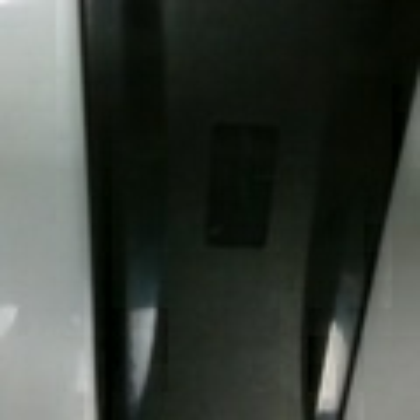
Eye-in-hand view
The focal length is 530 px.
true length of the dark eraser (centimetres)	2
